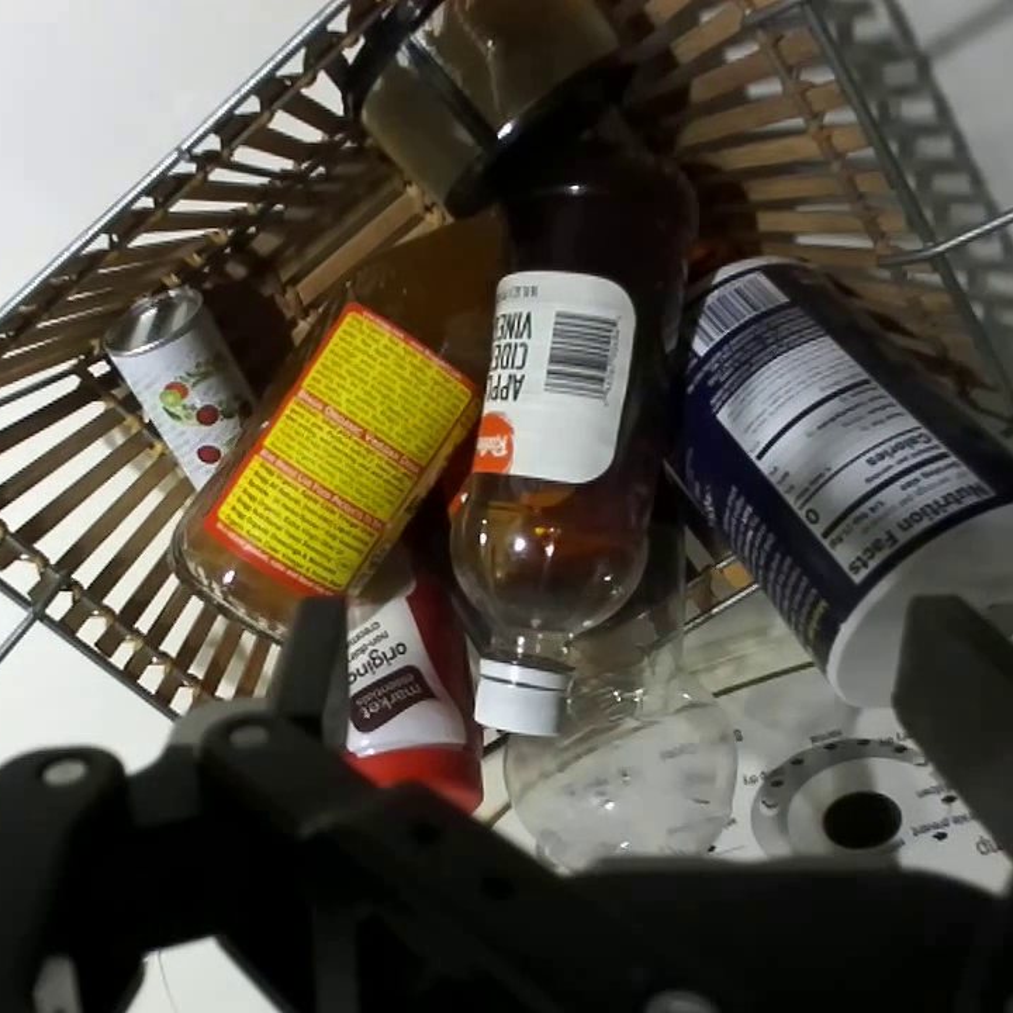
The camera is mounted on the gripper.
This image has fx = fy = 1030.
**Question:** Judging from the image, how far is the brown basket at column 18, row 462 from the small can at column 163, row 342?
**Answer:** 9.6 cm

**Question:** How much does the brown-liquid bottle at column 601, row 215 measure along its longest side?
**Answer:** 18.5 cm

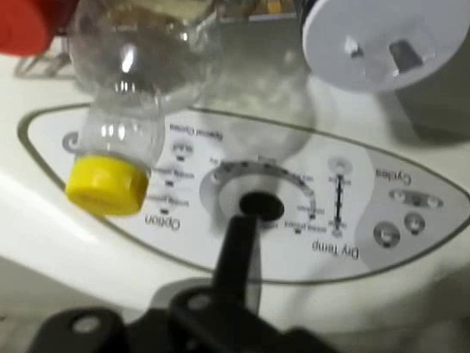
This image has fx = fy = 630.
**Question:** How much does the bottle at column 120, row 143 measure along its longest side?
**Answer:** 6.8 cm

